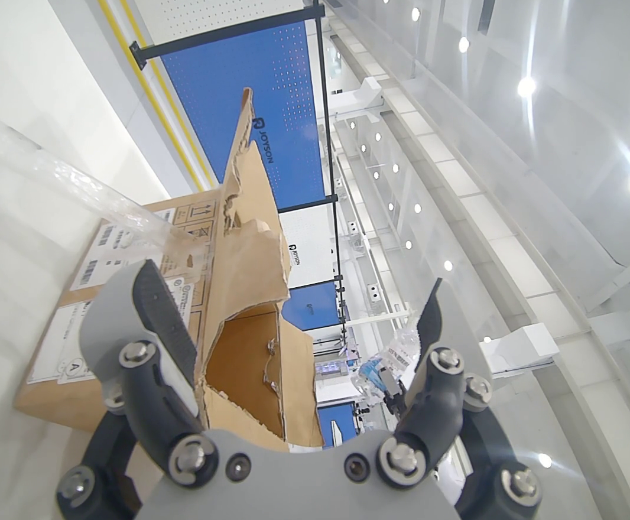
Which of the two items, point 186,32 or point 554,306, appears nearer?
point 186,32

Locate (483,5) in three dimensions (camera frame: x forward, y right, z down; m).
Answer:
(5.495, 3.367, -5.100)

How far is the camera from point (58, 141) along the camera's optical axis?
0.294 m

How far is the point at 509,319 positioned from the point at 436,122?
4.805 metres

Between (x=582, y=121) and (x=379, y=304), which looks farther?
(x=379, y=304)

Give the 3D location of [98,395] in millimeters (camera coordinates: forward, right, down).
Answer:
(193, -162, 101)

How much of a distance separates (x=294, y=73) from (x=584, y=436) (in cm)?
599.1

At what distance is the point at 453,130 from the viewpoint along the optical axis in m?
6.525

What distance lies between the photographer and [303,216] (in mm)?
3011

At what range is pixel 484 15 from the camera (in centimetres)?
562.9

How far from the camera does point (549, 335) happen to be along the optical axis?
420.8 centimetres

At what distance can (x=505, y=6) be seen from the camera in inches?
188.35

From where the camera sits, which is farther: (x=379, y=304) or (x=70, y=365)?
(x=379, y=304)

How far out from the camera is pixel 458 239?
20.333ft

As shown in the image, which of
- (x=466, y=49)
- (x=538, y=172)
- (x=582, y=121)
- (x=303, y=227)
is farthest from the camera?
(x=466, y=49)

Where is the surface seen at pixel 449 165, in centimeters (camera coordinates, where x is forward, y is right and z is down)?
(632.4, 292.5, -206.9)

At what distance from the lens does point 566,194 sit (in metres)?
4.561

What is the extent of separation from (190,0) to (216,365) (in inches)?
80.16

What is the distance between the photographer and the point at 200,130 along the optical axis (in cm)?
209.9

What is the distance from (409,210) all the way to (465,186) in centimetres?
148.6

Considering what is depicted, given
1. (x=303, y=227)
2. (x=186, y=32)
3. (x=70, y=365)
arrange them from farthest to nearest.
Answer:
(x=303, y=227)
(x=186, y=32)
(x=70, y=365)

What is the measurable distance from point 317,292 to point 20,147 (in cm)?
411.8

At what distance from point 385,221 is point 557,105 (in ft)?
14.097
